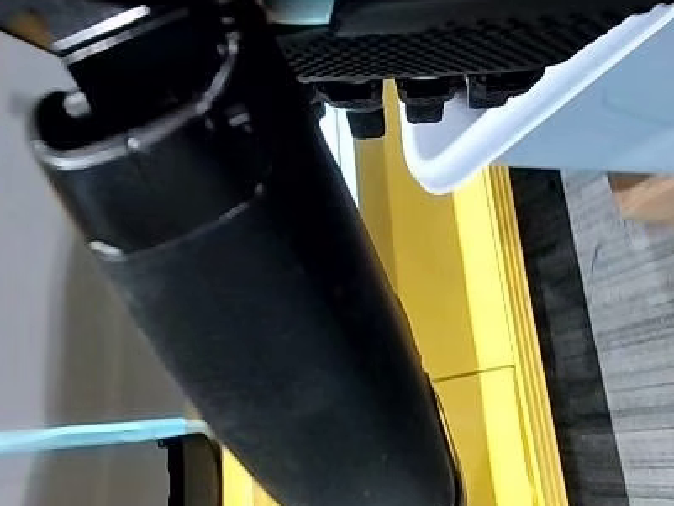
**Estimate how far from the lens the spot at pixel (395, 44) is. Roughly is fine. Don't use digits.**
seven centimetres

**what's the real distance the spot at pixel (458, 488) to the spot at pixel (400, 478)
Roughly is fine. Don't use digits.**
two centimetres

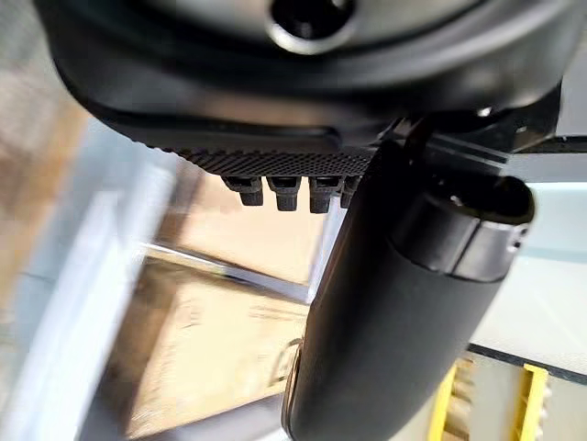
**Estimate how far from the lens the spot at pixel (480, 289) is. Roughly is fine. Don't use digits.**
six centimetres

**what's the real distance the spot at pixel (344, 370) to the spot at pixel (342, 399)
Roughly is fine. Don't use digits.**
one centimetre

